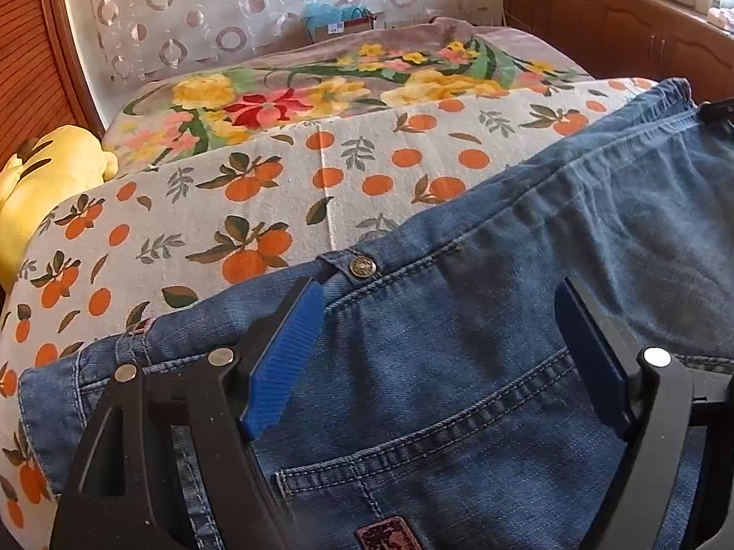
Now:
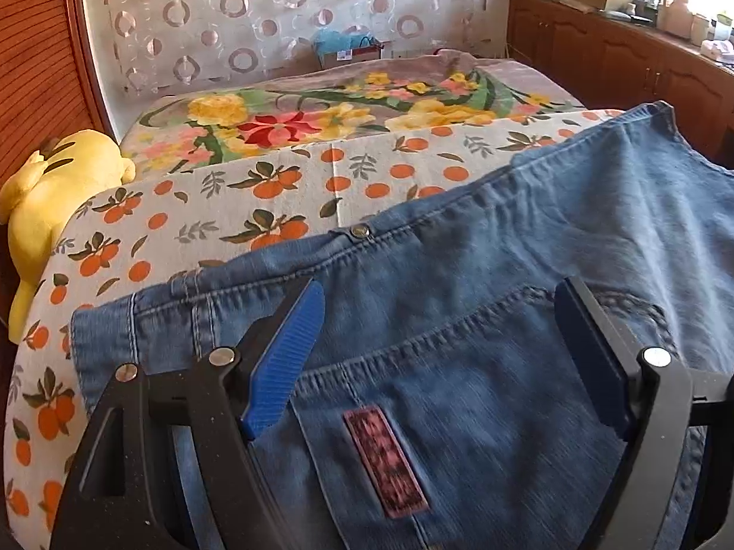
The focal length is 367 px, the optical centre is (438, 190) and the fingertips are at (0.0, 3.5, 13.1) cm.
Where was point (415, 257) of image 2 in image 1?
[441, 303]
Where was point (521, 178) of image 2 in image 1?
[575, 178]
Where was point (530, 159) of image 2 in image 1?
[584, 150]
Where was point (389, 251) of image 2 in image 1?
[403, 297]
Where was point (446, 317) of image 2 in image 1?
[491, 383]
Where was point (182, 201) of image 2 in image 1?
[145, 208]
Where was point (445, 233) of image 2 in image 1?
[480, 266]
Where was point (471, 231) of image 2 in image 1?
[516, 260]
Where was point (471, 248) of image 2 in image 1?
[517, 286]
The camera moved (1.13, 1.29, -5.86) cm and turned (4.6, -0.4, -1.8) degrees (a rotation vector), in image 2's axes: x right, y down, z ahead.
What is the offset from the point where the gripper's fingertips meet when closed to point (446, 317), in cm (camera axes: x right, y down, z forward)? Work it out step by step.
Match in image 1: (491, 383)
Lens distortion: too large to triangulate
Estimated depth ≈ 16.4 cm
Right of the camera ≈ 0.4 cm
Down from the camera ≈ 5.9 cm
Offset = (right, down, depth) − fingertips = (0.4, 5.9, 16.4) − (0.0, 3.5, 13.1) = (0.4, 2.4, 3.3) cm
Between the fingers? no
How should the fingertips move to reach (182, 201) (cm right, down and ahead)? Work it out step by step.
Match in image 1: (145, 208)
Lens distortion: too large to triangulate
Estimated depth ≈ 25.5 cm
Right of the camera ≈ -21.6 cm
Down from the camera ≈ 0.9 cm
Offset = (right, down, depth) − fingertips = (-21.6, 0.9, 25.5) − (0.0, 3.5, 13.1) = (-21.6, -2.6, 12.4) cm
Between the fingers? no
